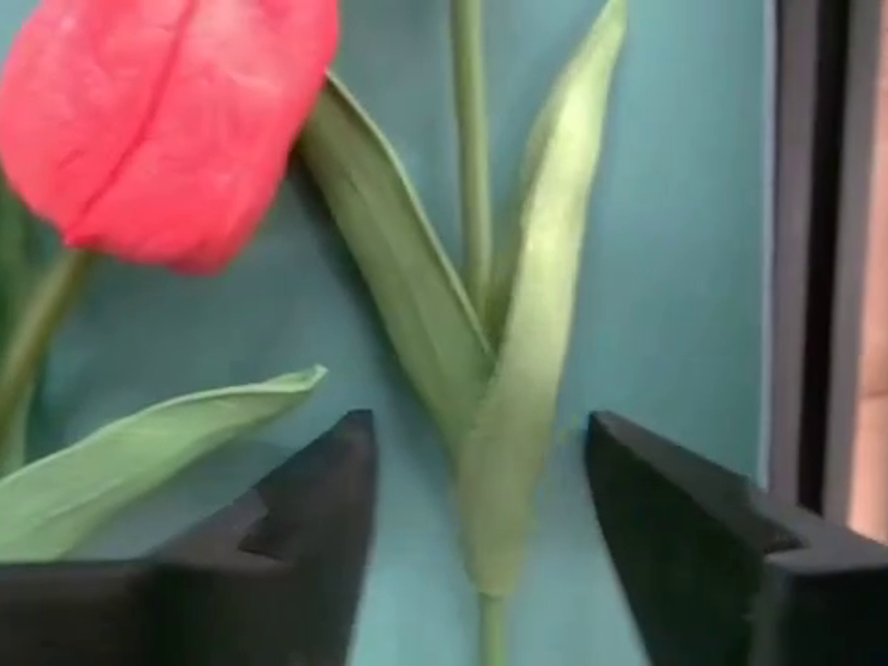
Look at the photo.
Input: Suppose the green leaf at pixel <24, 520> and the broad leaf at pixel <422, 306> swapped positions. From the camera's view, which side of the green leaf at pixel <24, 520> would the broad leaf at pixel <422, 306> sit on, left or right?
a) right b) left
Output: b) left
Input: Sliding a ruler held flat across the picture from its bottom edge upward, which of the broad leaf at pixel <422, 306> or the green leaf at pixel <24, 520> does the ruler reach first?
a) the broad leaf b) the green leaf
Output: b) the green leaf
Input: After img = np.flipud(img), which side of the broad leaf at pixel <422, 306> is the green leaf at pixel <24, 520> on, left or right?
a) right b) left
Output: b) left
